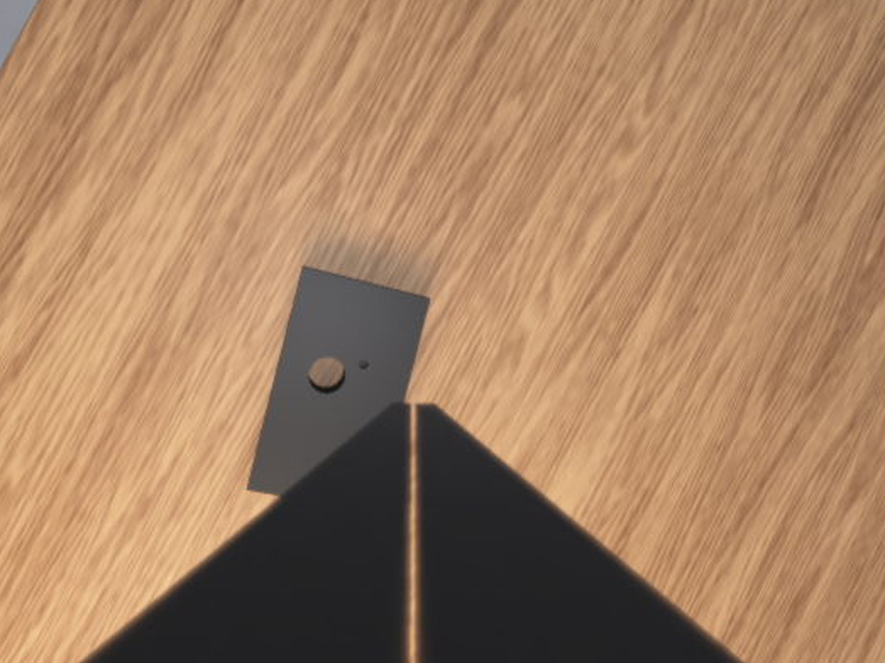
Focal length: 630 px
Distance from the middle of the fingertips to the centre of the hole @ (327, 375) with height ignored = 41 millimeters
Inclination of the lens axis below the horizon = 76 deg
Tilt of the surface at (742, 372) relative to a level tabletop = 0 deg
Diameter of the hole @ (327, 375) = 21 millimeters
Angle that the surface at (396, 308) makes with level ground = 0 deg
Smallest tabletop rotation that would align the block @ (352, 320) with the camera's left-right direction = 75 deg
